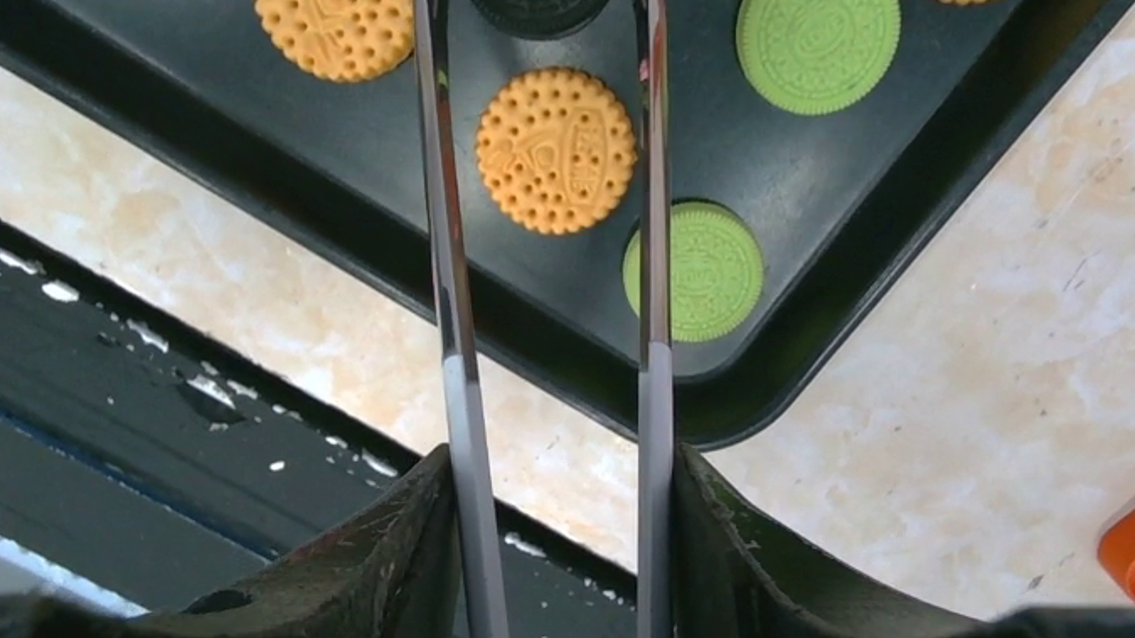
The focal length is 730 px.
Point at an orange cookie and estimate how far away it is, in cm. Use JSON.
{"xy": [556, 148], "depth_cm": 21.6}
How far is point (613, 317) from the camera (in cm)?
24.6
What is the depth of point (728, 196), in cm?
23.0
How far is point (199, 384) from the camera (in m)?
0.264
